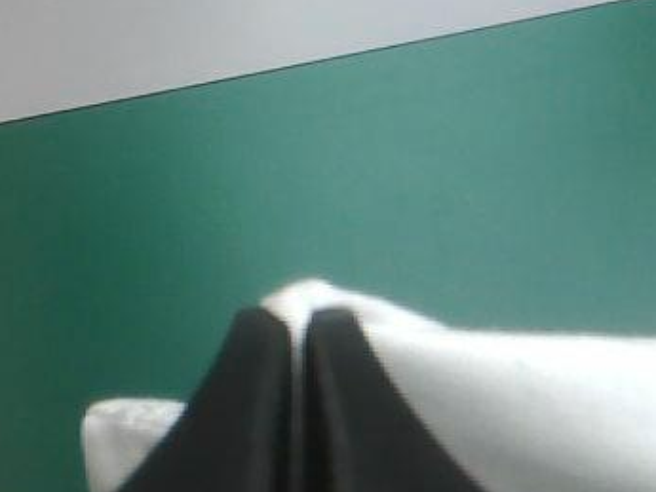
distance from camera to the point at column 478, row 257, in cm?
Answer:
About 58.6 cm from the camera.
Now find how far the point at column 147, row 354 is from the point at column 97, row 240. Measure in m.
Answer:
Around 0.090 m.
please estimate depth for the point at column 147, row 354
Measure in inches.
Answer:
I'd say 22.2 in.
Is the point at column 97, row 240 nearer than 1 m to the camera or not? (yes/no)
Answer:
Yes
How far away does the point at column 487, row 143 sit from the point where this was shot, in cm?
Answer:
It's roughly 62.8 cm from the lens.
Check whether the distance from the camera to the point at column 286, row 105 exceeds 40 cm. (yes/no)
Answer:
Yes
